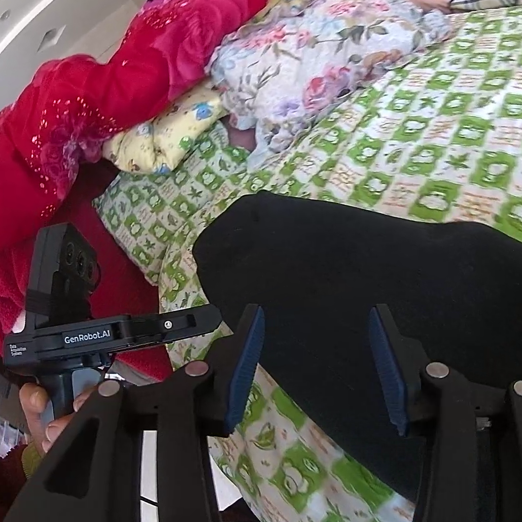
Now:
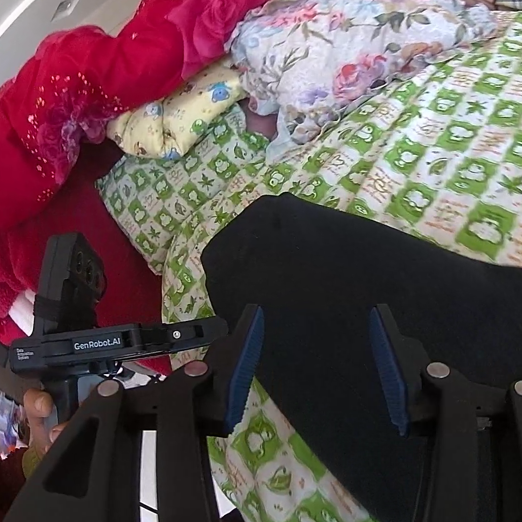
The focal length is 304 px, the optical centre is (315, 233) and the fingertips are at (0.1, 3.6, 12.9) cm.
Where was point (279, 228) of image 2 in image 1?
[258, 220]
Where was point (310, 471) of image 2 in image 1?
[291, 422]
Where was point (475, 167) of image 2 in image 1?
[426, 152]
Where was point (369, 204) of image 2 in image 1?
[335, 194]
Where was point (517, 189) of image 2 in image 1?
[462, 164]
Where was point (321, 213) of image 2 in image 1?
[292, 203]
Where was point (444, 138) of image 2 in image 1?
[399, 132]
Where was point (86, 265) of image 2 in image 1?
[77, 256]
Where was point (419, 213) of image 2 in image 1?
[377, 196]
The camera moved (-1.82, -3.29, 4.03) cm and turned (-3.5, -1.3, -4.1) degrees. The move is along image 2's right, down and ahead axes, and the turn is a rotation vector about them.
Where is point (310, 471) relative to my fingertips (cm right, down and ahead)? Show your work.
In image 1: (291, 422)
Lens distortion: too large to triangulate
Estimated depth ~ 15.0 cm
Right of the camera ~ -0.3 cm
Down from the camera ~ 15.3 cm
Offset = (right, down, depth) - fingertips = (-0.3, 15.3, 15.0) - (0.1, 3.6, 12.9) = (-0.4, 11.7, 2.1) cm
Between the fingers? no
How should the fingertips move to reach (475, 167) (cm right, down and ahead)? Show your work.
In image 1: (426, 152)
Lens distortion: too large to triangulate
Estimated depth ~ 24.5 cm
Right of the camera ~ 14.7 cm
Down from the camera ~ -6.0 cm
Offset = (right, down, depth) - fingertips = (14.7, -6.0, 24.5) - (0.1, 3.6, 12.9) = (14.6, -9.6, 11.6) cm
Between the fingers? no
